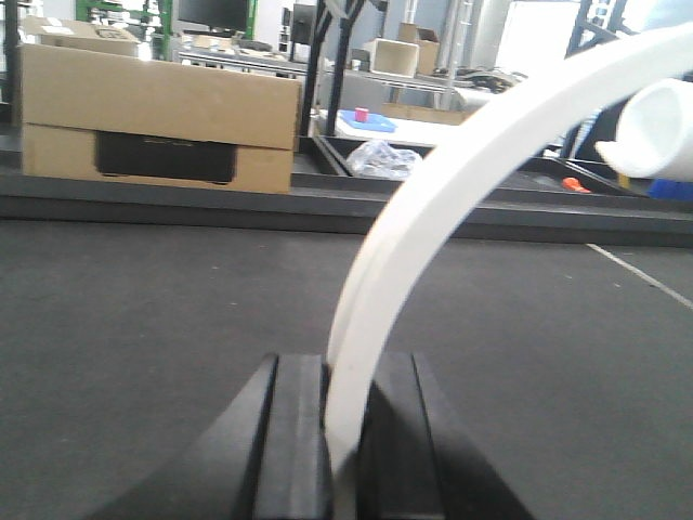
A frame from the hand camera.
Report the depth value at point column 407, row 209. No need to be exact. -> Roughly 9 centimeters
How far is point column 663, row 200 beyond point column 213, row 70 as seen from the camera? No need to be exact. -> Roughly 54 centimeters
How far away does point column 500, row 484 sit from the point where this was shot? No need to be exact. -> Roughly 8 centimeters
